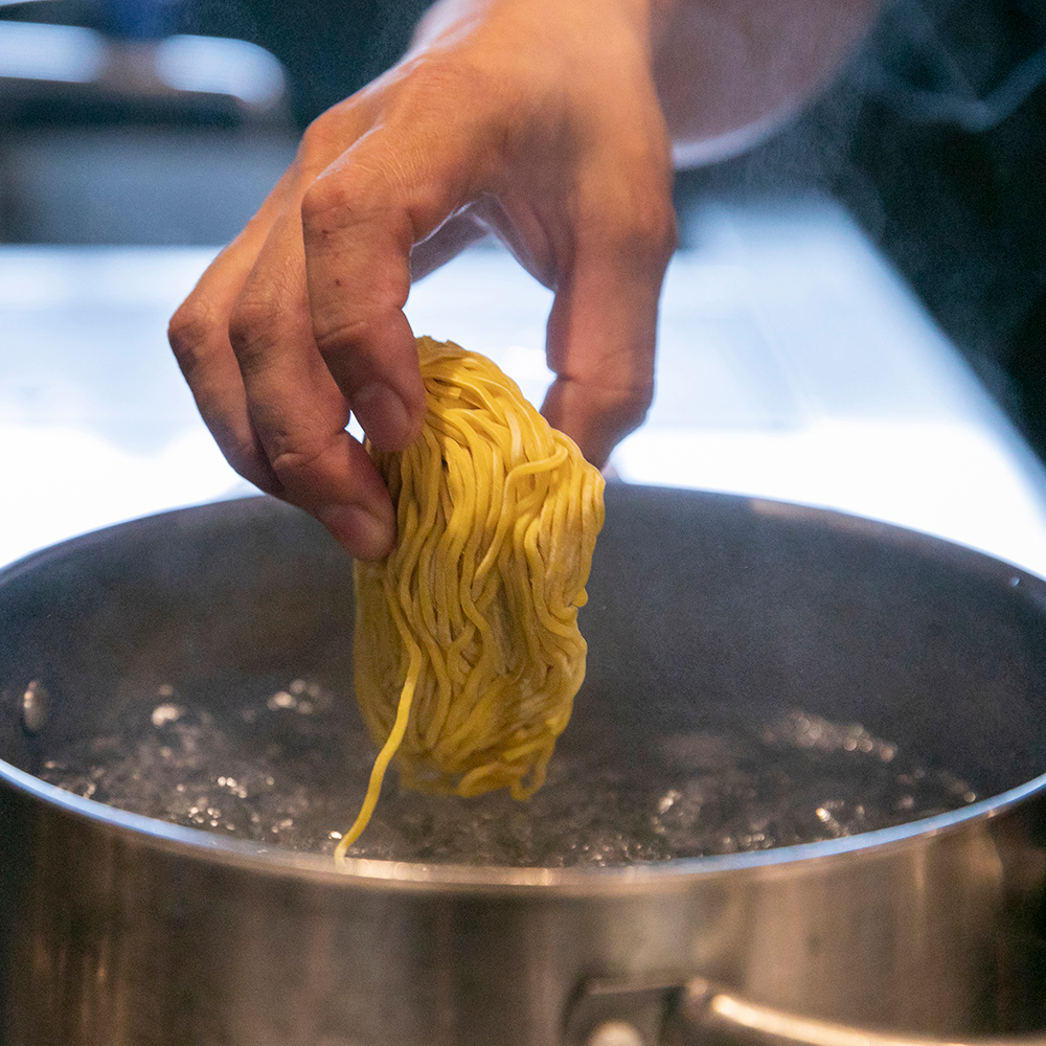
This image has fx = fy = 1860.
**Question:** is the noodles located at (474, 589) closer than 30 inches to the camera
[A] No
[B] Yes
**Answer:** B

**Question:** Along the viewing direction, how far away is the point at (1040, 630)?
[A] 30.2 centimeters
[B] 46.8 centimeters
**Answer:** B

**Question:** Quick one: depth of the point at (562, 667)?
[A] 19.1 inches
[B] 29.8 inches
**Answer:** A

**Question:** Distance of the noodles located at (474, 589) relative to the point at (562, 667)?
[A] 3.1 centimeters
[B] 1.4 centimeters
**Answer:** A

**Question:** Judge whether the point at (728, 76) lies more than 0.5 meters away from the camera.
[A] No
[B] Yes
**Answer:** B

